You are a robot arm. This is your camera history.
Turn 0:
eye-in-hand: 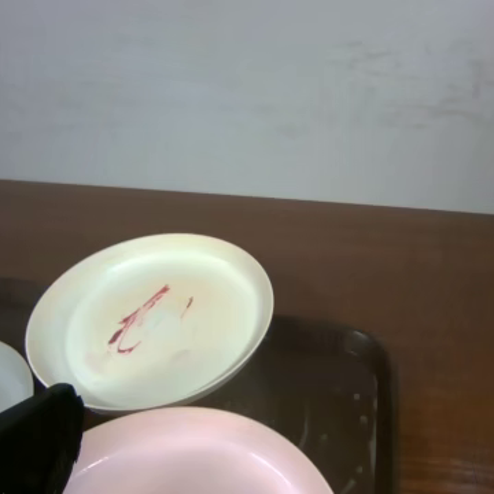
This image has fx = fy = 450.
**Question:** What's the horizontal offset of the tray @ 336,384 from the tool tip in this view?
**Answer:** 1.2 inches to the right

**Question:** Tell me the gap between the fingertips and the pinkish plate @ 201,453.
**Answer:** around 7.8 inches

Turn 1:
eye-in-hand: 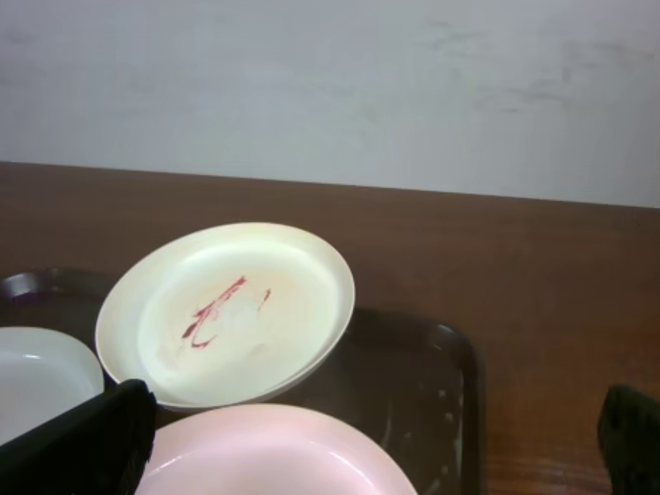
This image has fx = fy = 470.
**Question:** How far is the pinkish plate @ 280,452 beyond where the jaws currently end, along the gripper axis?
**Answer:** around 4.5 inches

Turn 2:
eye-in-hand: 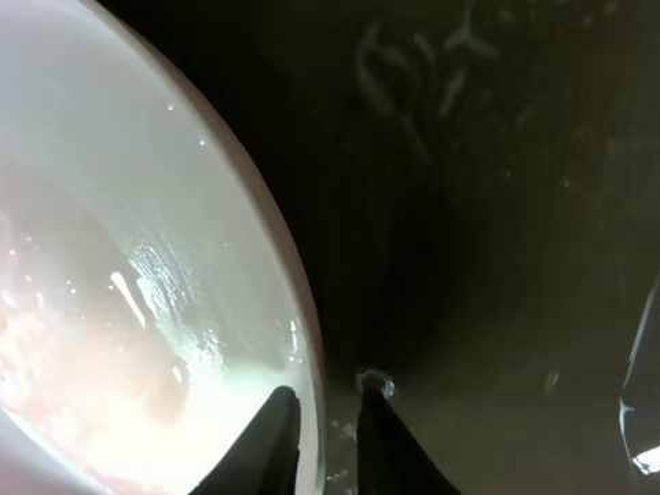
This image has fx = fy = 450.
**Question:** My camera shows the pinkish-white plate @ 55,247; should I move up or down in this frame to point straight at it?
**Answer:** up

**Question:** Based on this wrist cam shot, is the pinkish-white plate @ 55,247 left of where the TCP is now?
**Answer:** yes

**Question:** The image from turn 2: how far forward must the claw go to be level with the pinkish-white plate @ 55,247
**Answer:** around 1.8 inches

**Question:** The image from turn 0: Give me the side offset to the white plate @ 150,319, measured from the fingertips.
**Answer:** 4.7 inches to the left

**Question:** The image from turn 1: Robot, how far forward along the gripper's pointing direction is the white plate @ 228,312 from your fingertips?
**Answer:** around 9.2 inches

